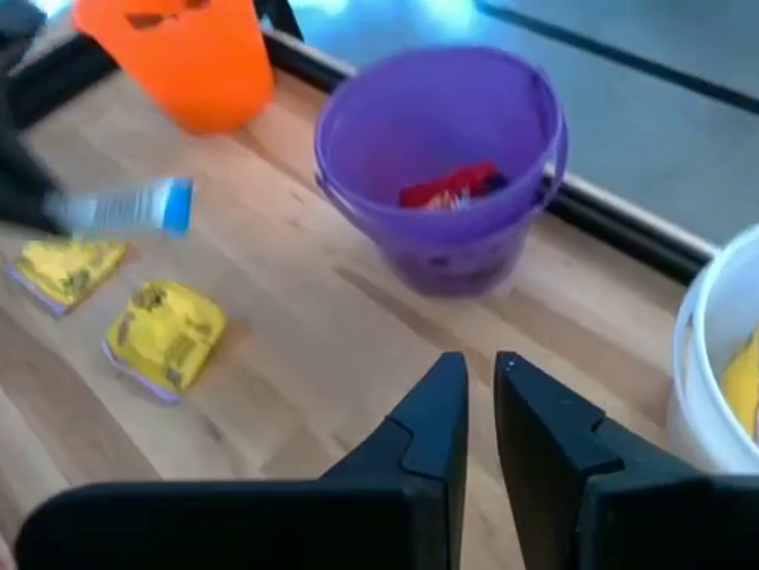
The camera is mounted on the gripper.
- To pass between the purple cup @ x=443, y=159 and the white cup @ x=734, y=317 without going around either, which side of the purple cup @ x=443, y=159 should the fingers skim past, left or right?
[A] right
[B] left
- A
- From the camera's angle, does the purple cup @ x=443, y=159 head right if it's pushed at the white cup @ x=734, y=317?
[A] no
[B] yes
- B
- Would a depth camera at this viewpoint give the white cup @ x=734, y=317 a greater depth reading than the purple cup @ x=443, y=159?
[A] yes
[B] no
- B
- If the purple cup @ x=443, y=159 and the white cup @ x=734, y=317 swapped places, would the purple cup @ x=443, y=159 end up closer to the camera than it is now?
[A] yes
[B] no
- A
